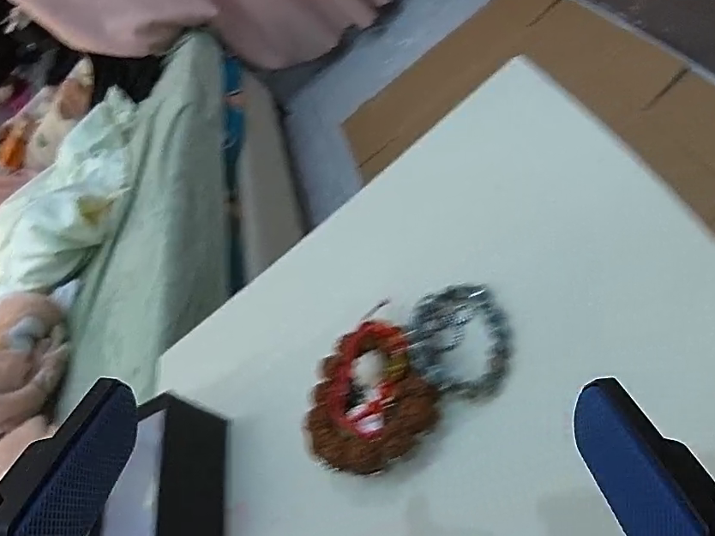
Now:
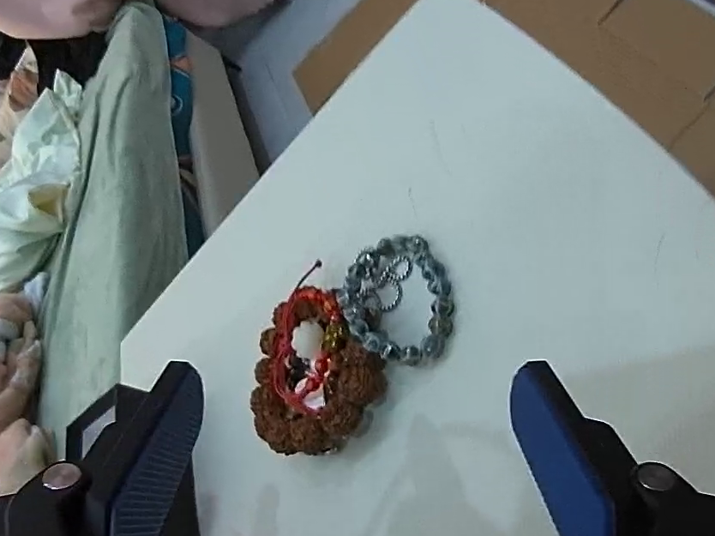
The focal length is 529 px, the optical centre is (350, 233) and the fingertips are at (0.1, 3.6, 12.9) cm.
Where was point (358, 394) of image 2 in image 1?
[416, 420]
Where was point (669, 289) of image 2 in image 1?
[702, 349]
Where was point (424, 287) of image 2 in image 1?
[484, 331]
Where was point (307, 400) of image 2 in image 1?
[362, 423]
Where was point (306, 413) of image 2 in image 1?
[357, 436]
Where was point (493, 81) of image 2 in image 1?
[561, 155]
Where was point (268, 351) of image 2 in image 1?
[327, 376]
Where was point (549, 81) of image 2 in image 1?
[611, 161]
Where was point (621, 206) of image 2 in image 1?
[666, 274]
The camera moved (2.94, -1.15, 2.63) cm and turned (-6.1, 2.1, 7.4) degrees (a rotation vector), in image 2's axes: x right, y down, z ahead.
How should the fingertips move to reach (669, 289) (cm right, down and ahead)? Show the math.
Match in image 1: (702, 349)
Lens distortion: too large to triangulate
Depth by eye ≈ 16.2 cm
Right of the camera ≈ 11.3 cm
Down from the camera ≈ 2.0 cm
From the fingertips = (right, down, depth) - fingertips = (11.3, 2.0, 16.2) - (0.1, 3.6, 12.9) = (11.2, -1.6, 3.3) cm
Between the fingers? no
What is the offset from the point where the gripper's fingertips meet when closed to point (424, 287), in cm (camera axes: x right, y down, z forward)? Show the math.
Match in image 1: (484, 331)
Lens distortion: too large to triangulate
Depth by eye ≈ 25.0 cm
Right of the camera = (x - centre x) · depth / focal length = (424 - 350) · 25.0 / 529 = 3.5 cm
Down from the camera = (y - centre y) · depth / focal length = (287 - 233) · 25.0 / 529 = 2.6 cm
From the fingertips = (right, down, depth) - fingertips = (3.5, 2.6, 25.0) - (0.1, 3.6, 12.9) = (3.4, -1.0, 12.1) cm
Between the fingers? no
